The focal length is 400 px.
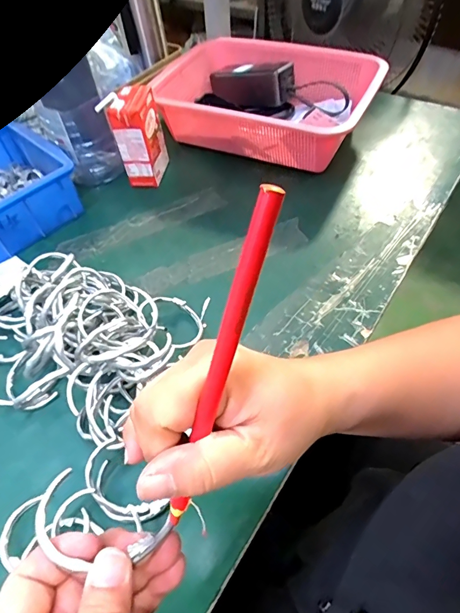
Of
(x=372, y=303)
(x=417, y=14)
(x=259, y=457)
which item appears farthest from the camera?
(x=417, y=14)

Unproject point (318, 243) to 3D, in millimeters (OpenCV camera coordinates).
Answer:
(103, -73, 460)

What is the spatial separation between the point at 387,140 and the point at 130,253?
393mm

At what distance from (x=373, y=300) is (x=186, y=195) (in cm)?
27.9

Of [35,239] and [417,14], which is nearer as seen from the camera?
[35,239]

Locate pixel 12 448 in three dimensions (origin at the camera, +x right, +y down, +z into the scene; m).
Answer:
(-0.189, 0.123, 0.344)

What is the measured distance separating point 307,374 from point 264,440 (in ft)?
0.14

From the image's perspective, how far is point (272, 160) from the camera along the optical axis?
54.5 cm

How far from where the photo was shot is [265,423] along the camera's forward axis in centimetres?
17.8

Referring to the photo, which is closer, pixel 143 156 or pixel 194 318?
pixel 194 318

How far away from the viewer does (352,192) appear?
1.682 feet

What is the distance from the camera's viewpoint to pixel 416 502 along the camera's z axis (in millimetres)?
203

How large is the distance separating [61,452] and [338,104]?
0.56 metres

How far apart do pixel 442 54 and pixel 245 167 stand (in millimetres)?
1717

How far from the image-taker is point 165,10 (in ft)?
5.49

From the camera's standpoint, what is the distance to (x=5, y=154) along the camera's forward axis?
0.55 m

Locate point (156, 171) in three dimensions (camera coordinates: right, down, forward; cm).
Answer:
(-10.2, -18.7, 54.9)

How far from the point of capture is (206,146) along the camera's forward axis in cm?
57.7

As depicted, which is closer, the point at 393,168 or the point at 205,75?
the point at 393,168

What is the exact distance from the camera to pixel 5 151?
554 millimetres

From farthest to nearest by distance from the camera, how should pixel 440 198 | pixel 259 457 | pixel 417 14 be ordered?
1. pixel 417 14
2. pixel 440 198
3. pixel 259 457

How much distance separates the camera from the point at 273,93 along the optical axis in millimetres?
571

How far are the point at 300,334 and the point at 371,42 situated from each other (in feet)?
1.93
